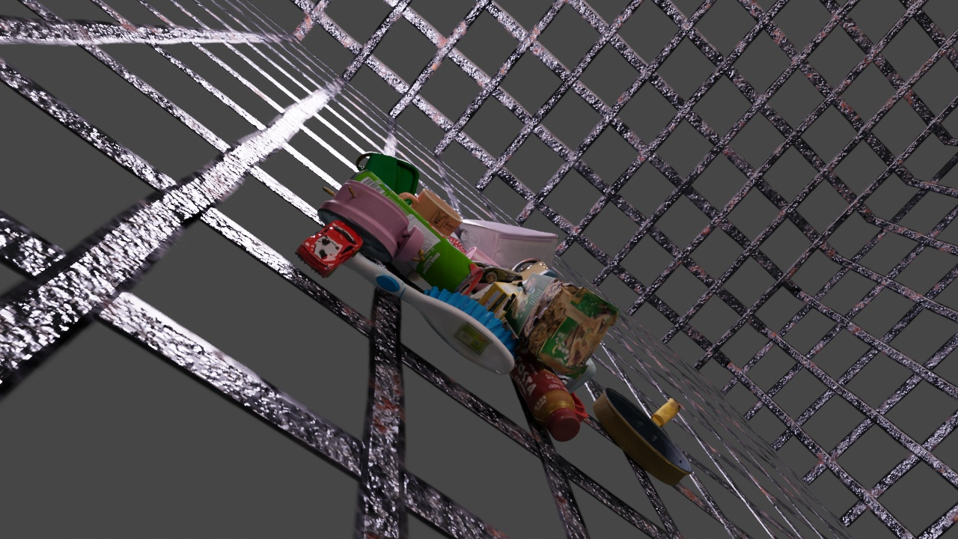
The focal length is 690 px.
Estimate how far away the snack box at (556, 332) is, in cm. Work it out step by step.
Edge pixels: (518, 295), (597, 347)
Physical size parallel to the image plane ~ 13.5 cm
Size in the image = sqrt((597 - 518)**2 + (347 - 295)**2) = 95 px
Distance from the camera = focal length * physical size / size in the image = 690 * 13.5 / 95 = 98.1 cm
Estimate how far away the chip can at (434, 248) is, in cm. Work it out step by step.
Edge pixels: (354, 175), (477, 284)
Physical size parallel to the image plane ~ 24.2 cm
Size in the image = sqrt((477 - 354)**2 + (284 - 175)**2) = 164 px
Distance from the camera = focal length * physical size / size in the image = 690 * 24.2 / 164 = 101.8 cm
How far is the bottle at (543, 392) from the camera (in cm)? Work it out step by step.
Edge pixels: (517, 357), (576, 435)
Physical size parallel to the image plane ~ 13.3 cm
Size in the image = sqrt((576 - 517)**2 + (435 - 357)**2) = 98 px
Distance from the camera = focal length * physical size / size in the image = 690 * 13.3 / 98 = 93.6 cm
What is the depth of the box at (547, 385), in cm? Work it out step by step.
Edge pixels: (515, 360), (587, 417)
Physical size parallel to the image plane ~ 14.3 cm
Size in the image = sqrt((587 - 515)**2 + (417 - 360)**2) = 92 px
Distance from the camera = focal length * physical size / size in the image = 690 * 14.3 / 92 = 107.2 cm
